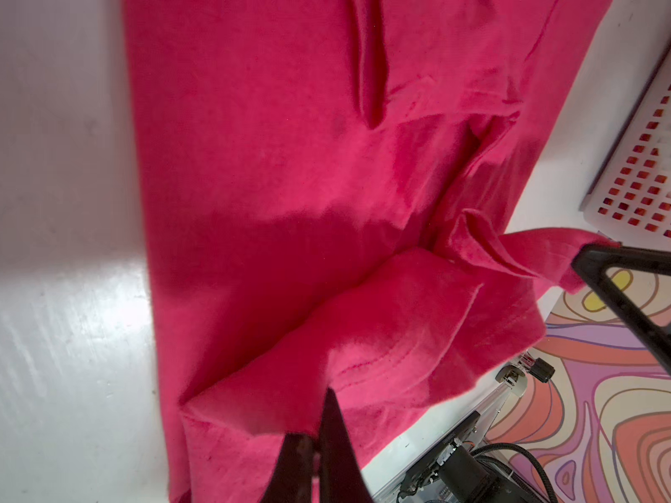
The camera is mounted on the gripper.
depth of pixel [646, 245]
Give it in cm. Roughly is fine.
31 centimetres
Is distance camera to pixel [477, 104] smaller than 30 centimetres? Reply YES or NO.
YES
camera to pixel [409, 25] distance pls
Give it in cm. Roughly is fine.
9 centimetres
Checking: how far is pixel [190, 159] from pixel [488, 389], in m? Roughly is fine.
0.62 metres
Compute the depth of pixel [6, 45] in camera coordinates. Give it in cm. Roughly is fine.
5 centimetres
